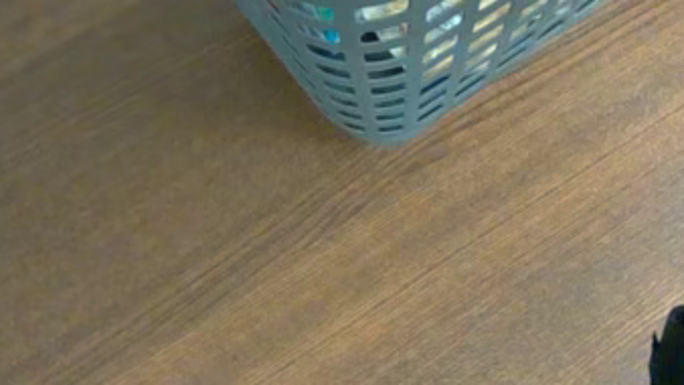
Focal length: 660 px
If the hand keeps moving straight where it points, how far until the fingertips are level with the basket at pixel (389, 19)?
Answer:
Approximately 20.8 centimetres.
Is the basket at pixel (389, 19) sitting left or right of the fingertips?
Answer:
Right for the basket at pixel (389, 19).
